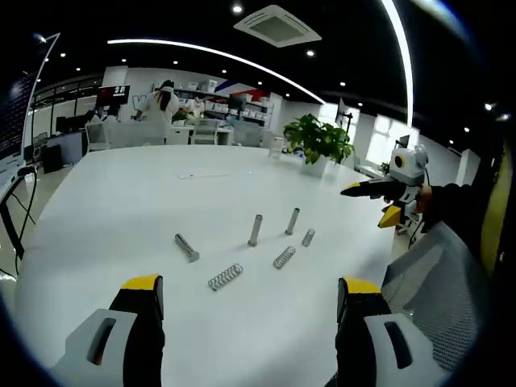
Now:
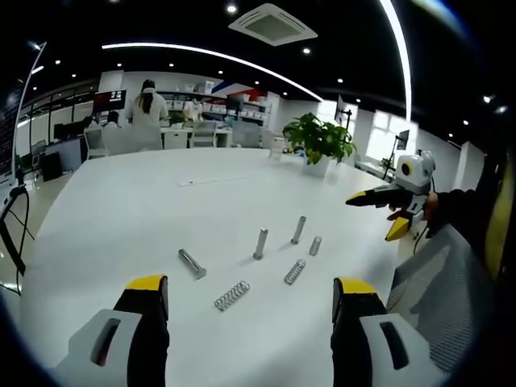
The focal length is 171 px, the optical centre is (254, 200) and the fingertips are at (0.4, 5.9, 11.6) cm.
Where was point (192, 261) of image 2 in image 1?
[187, 245]
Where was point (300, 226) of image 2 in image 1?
[294, 218]
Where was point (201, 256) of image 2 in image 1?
[196, 241]
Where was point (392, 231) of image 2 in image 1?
[384, 218]
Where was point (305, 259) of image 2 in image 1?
[296, 247]
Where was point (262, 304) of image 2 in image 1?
[254, 286]
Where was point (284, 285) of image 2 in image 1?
[273, 269]
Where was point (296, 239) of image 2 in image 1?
[290, 231]
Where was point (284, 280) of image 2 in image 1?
[273, 264]
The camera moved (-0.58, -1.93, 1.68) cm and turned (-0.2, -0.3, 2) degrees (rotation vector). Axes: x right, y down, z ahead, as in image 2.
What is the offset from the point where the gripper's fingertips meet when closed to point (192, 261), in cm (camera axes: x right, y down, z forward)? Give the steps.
In image 1: (187, 245)
Lens distortion: too large to triangulate
Depth by eye ≈ 22.6 cm
Right of the camera ≈ -9.0 cm
Down from the camera ≈ 8.9 cm
From the fingertips = (right, down, depth) - fingertips = (-9.0, 8.9, 22.6) - (0.4, 5.9, 11.6) = (-9.4, 3.0, 11.0) cm
Would the fingertips close on that exact spot? no
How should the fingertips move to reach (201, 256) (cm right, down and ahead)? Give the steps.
In image 1: (196, 241)
Lens distortion: too large to triangulate
Depth by eye ≈ 25.2 cm
Right of the camera ≈ -8.3 cm
Down from the camera ≈ 8.9 cm
From the fingertips = (right, down, depth) - fingertips = (-8.3, 8.9, 25.2) - (0.4, 5.9, 11.6) = (-8.7, 3.0, 13.6) cm
Would the fingertips close on that exact spot? no
